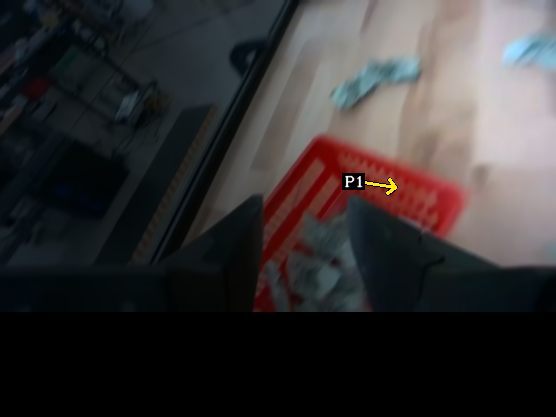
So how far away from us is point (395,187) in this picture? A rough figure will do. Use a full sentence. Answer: The depth of point (395,187) is 185 mm.
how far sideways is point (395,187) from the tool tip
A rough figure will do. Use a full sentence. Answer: The side offset from the fingertips to point (395,187) works out to 66 mm right.
